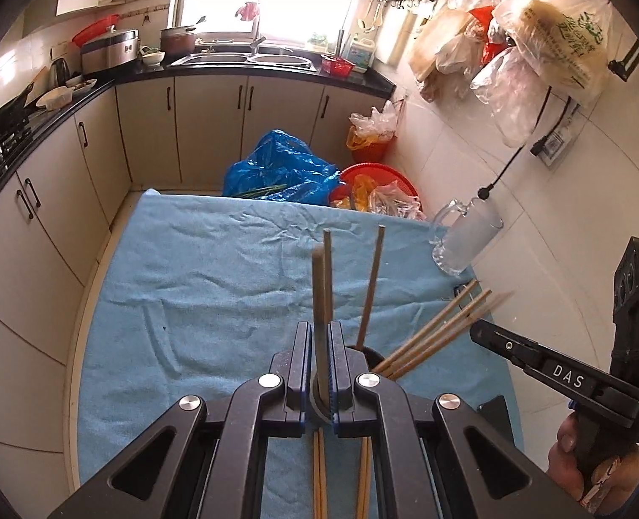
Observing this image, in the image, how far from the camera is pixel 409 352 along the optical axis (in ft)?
0.695

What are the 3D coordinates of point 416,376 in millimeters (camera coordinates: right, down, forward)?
(144, 172, 337)

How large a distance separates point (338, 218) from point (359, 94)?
3.145 ft

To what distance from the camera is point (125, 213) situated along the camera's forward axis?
1209mm

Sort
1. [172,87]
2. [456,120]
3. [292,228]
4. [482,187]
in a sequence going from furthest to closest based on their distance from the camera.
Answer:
[172,87]
[456,120]
[482,187]
[292,228]

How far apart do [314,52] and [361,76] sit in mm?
386

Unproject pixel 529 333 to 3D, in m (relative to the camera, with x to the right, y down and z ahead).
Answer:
(0.494, 0.172, 0.445)

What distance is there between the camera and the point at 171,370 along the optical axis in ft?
0.855

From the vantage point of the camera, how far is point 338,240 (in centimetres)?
46.2

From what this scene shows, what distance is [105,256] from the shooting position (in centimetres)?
102.8

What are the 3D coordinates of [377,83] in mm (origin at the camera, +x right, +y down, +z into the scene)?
(314, -957, 1149)

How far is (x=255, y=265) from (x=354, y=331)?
0.580 feet

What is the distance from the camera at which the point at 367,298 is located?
0.214 meters

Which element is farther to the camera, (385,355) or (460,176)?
(460,176)

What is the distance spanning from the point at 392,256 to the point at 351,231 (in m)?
0.090

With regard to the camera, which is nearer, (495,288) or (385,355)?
(385,355)

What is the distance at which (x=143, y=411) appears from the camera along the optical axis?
0.216 meters

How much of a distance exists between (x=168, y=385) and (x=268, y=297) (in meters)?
0.185

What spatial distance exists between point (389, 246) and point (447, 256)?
122 mm

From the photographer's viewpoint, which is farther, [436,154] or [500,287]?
[436,154]

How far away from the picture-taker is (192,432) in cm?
4.9

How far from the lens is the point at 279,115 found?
1.139 m

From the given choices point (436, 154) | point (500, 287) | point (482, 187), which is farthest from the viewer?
point (436, 154)
